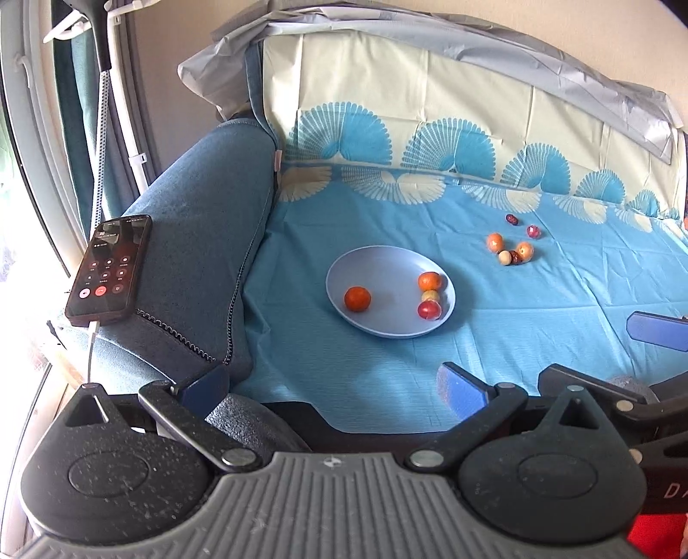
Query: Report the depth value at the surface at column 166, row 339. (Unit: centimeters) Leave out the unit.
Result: 26.4
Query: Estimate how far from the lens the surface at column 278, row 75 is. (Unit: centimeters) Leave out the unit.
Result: 64.6
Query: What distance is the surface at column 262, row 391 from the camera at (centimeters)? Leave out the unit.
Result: 33.4
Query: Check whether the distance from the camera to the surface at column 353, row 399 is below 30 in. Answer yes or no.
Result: yes
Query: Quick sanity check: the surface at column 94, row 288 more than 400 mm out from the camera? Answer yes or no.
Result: no
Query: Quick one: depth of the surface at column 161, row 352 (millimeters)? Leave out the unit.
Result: 256
